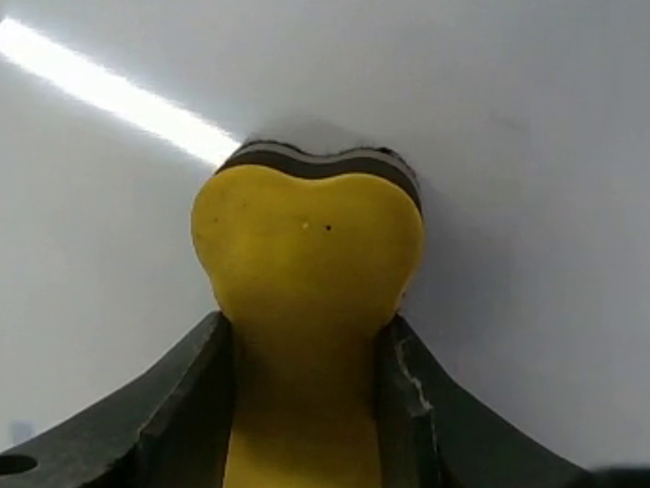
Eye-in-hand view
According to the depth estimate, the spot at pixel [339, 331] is 0.134 m from the camera.
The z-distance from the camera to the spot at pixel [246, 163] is 0.128 m.
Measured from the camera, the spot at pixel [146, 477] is 0.076 m away.
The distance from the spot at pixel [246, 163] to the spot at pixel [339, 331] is 0.034 m.
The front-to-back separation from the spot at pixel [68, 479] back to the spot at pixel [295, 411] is 0.072 m.
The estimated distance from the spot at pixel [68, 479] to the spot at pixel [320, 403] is 0.075 m.
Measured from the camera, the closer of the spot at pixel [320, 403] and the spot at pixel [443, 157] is the spot at pixel [320, 403].
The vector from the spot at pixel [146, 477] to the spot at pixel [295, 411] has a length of 0.067 m.
